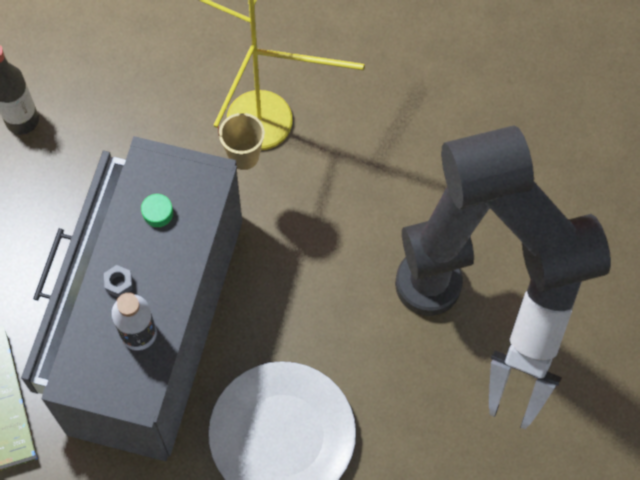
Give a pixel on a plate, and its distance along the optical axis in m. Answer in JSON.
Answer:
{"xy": [282, 426], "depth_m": 2.065}

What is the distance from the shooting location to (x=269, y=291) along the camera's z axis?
2157mm

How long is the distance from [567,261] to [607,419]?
1.691ft

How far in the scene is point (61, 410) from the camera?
190.1cm

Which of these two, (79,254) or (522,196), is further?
(79,254)

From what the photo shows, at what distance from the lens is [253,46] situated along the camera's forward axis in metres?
2.032

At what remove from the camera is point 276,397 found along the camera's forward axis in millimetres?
2083

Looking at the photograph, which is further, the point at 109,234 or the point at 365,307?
the point at 365,307

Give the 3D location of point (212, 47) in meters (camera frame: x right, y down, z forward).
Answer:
(-0.192, -0.344, 2.334)

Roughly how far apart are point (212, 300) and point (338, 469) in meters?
0.335

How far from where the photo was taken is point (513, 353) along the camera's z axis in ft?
5.770

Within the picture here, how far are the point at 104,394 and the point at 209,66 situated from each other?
0.704 metres

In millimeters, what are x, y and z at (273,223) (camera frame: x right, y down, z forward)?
(-78, -28, 2204)

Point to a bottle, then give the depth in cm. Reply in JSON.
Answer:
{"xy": [134, 321], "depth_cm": 180.5}

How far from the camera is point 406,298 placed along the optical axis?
6.953 feet

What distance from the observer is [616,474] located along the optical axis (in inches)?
80.54

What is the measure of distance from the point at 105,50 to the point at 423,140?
589 millimetres

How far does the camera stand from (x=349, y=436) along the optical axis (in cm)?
204.3

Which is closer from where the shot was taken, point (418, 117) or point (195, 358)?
point (195, 358)
